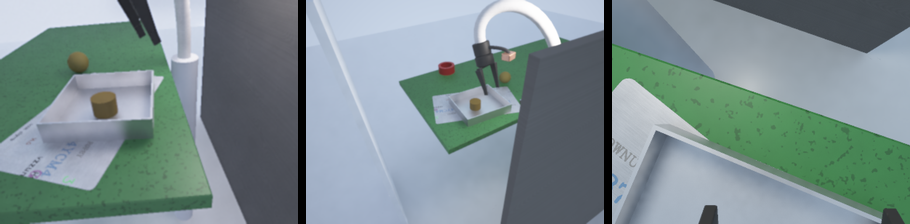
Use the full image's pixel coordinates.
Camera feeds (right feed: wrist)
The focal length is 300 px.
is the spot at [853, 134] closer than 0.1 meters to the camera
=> No
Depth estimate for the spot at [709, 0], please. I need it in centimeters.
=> 110.0
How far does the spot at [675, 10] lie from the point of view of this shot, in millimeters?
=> 1098
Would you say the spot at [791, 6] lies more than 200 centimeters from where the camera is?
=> No
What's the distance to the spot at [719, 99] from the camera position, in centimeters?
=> 30.0
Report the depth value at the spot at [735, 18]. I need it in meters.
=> 1.099
